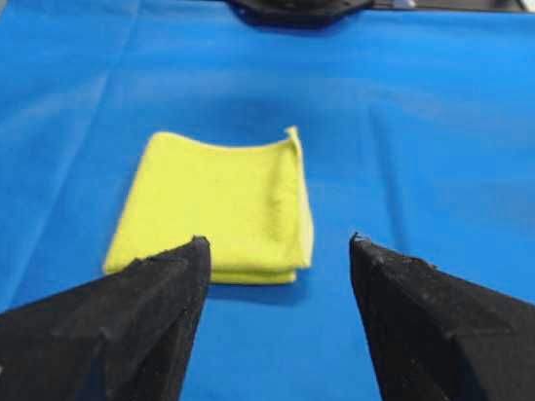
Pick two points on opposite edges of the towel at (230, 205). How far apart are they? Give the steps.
Physical size ≈ 14.6 cm
Edge pixels: (125, 205), (308, 205)
Apparent size = 308 - 125 = 183 px
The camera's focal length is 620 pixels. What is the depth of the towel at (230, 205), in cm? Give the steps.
Depth = focal length * physical size / apparent size = 620 * 14.6 / 183 = 49.5 cm
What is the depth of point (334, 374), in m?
0.41
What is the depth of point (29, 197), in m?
0.52
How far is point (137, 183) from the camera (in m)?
0.51
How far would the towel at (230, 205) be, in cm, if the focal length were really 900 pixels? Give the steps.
Depth = focal length * physical size / apparent size = 900 * 14.6 / 183 = 71.8 cm
